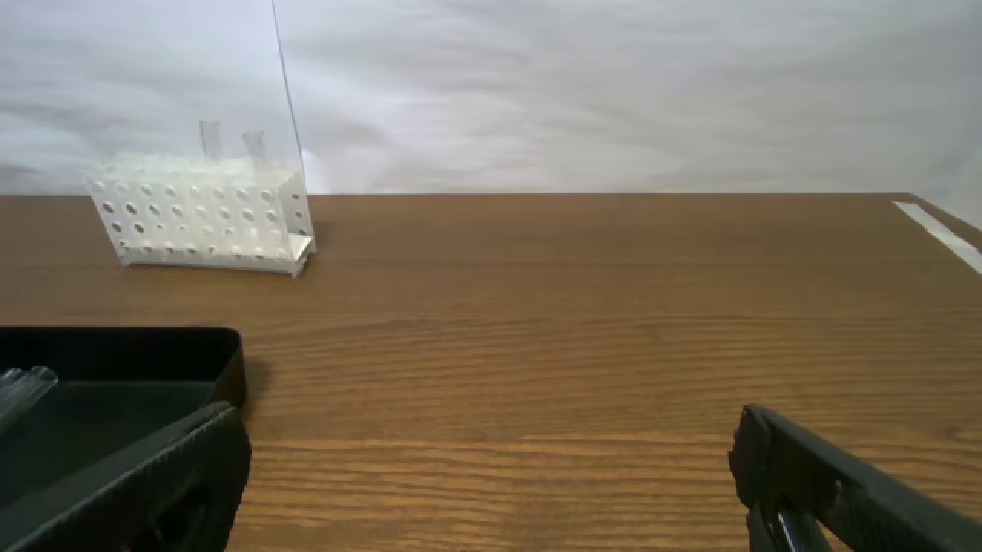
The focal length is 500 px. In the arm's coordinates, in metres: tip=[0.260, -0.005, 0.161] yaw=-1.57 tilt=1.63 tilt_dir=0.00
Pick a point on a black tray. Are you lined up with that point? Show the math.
Black tray: pixel (141, 374)
Going straight down, the gripper lands: below the image
Gap right in the image ~ -0.249 m
Gap up in the image ~ 0.170 m
Image right, in the arm's axes = (cos(yaw), sin(yaw)) = (cos(-1.57), sin(-1.57)) = (0.001, -1.000)
Image up, in the arm's axes = (-sin(yaw), cos(yaw)) = (1.000, 0.001)
Move = gap right * image right + gap up * image up = -0.249 * (0.001, -1.000) + 0.170 * (1.000, 0.001) = (0.170, 0.249) m
New position = tip + move = (0.260, -0.005) + (0.170, 0.249) = (0.430, 0.244) m
Length of the move = sqrt(0.170**2 + 0.249**2) = 0.301 m
Lined up (within 0.02 m)? 0.301 >= 0.02, so no
